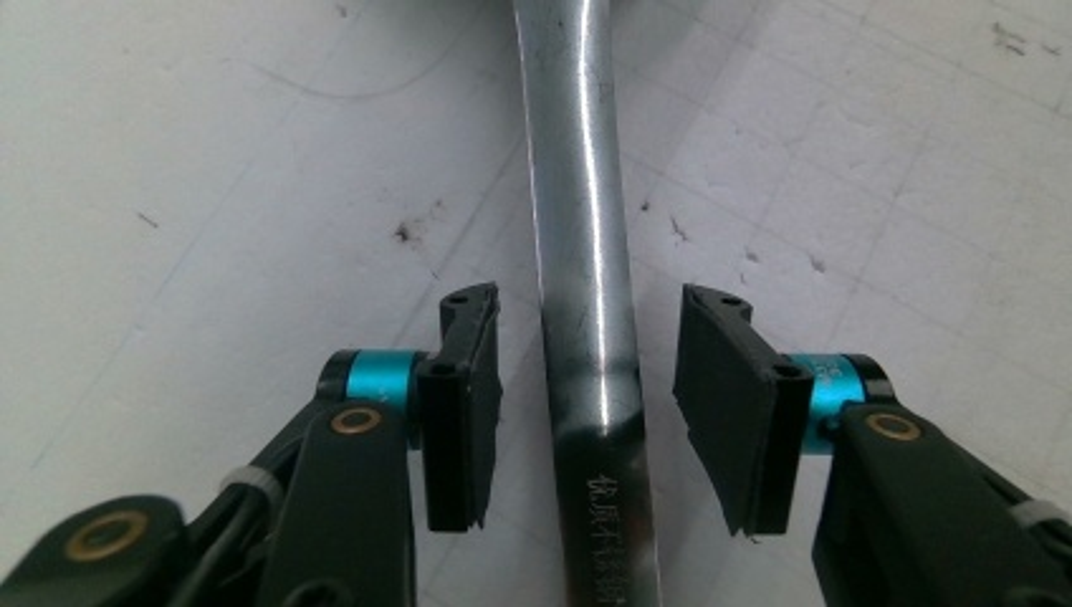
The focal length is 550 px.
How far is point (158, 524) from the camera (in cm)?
5.2
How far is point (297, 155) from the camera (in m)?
0.123
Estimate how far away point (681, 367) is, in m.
0.103
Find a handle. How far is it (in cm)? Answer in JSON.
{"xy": [575, 190], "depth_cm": 9.9}
